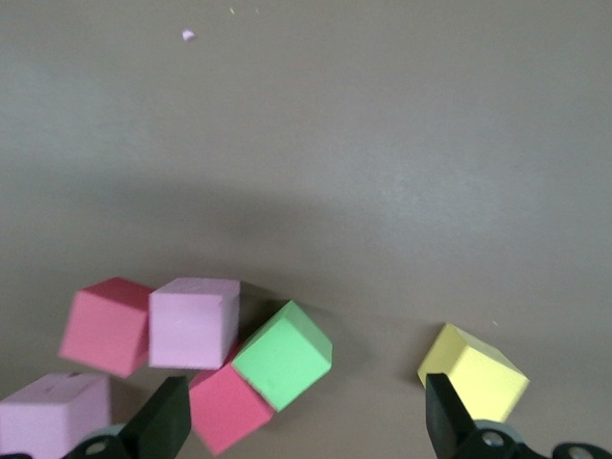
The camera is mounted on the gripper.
From the pink block located at (107, 325) to the red block located at (230, 410): what is the 3D move in camera-relative left/right, up/down and forward/back?
(1) 10 cm left, 7 cm down, 0 cm forward
(2) 10 cm right, 7 cm up, 0 cm forward
(3) 10 cm left, 7 cm up, 0 cm forward
(4) 10 cm right, 7 cm down, 0 cm forward
Answer:
4
If the yellow foam cube located at (488, 382) were picked up and set down at the green cube located at (287, 355), which way would it have moved across the image: left or right?
(1) left
(2) right
Answer:
1
